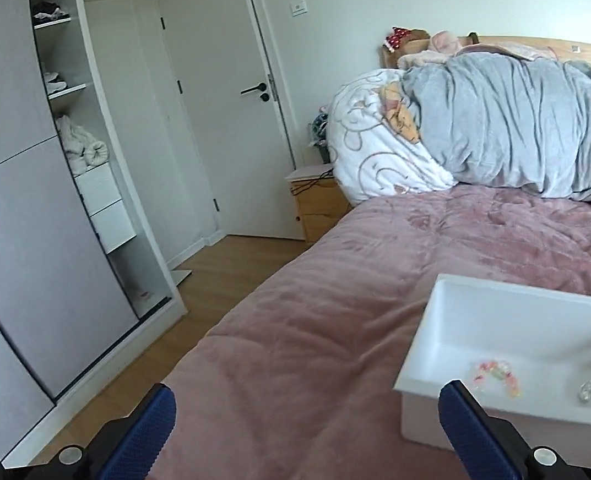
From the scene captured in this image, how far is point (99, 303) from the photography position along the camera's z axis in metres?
1.32

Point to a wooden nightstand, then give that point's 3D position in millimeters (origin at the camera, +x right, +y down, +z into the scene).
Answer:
(315, 202), at (89, -172, 1536)

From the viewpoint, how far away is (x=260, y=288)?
1.829 feet

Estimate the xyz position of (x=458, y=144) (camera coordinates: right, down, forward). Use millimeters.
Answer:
(424, -267, 801)

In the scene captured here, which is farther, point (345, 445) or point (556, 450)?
point (345, 445)

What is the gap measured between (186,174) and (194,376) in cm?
219.3

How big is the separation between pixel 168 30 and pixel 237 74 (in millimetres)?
746

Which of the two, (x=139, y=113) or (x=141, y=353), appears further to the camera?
(x=139, y=113)

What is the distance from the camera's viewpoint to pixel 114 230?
57.14 inches

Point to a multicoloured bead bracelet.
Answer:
[499, 372]

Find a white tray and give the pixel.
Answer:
[417,353]

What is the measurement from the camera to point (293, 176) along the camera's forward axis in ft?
5.12

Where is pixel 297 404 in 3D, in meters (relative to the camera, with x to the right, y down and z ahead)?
(0.002, 0.179, 0.338)

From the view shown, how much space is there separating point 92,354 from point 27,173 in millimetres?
843

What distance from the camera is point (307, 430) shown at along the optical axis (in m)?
0.31

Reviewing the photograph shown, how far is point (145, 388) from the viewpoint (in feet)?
4.09

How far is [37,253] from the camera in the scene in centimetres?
108.0

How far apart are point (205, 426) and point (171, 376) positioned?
0.11 meters

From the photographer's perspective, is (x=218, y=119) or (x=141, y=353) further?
(x=218, y=119)

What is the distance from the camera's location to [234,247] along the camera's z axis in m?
2.35
